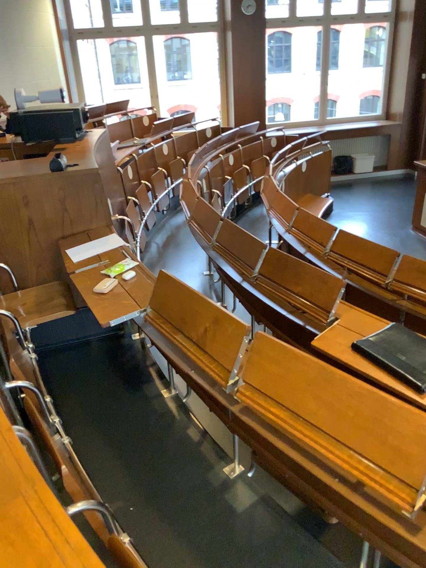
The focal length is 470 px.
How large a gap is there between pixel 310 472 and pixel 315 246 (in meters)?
2.34

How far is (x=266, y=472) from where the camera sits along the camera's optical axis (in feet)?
6.53

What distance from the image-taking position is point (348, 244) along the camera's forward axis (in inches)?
124

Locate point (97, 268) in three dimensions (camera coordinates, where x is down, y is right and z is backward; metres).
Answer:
(-0.05, -0.57, -2.32)

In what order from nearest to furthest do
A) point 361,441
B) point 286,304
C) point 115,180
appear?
point 361,441 < point 286,304 < point 115,180

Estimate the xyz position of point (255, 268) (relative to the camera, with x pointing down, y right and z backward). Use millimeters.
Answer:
(-52, 241, -2629)

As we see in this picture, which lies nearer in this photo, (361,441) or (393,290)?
(361,441)

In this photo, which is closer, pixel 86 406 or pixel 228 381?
pixel 228 381

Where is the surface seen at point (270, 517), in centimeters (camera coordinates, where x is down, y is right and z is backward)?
(95, 23, -187)

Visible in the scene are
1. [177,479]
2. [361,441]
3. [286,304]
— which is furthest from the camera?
[286,304]

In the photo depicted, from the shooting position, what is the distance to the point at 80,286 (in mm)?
2207

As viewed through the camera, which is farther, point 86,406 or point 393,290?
point 393,290

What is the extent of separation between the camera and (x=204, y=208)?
3.34 m

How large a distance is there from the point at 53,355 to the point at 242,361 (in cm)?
192

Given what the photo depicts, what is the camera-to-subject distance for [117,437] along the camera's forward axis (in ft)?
7.61

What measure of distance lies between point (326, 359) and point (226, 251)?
3.63 feet

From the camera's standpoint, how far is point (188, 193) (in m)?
3.72

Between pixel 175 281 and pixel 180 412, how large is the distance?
0.97 m

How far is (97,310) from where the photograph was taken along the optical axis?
200 cm

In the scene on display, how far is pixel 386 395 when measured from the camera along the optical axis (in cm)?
124

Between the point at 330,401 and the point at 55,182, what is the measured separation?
2.16 metres

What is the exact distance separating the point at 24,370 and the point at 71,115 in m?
2.48

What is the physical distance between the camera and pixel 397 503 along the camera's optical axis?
3.50ft
